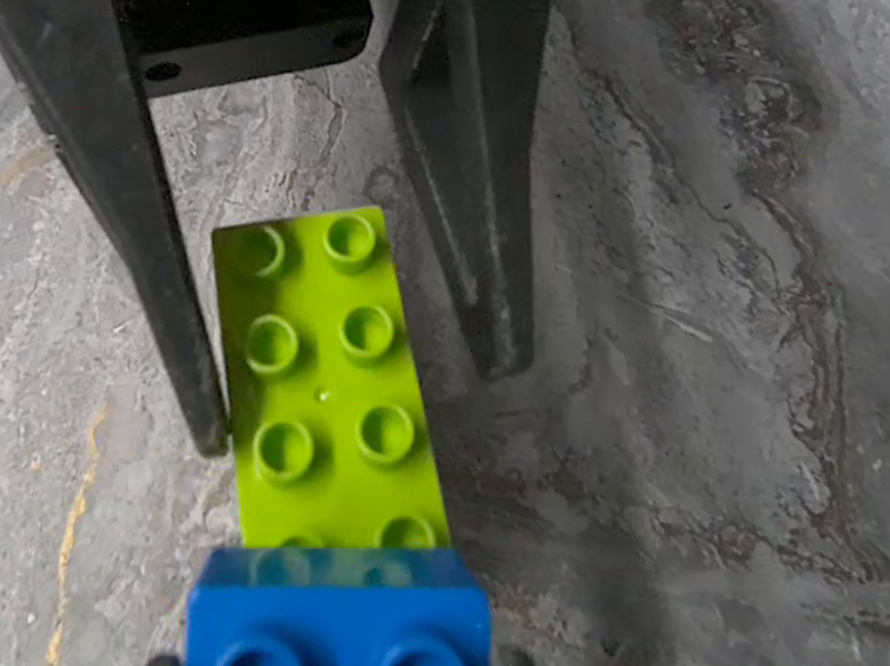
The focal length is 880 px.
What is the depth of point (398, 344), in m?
0.149
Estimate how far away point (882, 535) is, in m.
0.240
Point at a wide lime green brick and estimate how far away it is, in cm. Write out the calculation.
Location: (334, 448)
Edges: (229, 395), (416, 375)
Size in pixels = √((416 - 229)² + (395 - 375)²) = 188 px
Physical size ≈ 3.1 cm
Depth = focal length × physical size / size in pixels = 880 × 3.1 / 188 = 14.5 cm
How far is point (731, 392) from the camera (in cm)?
25.6
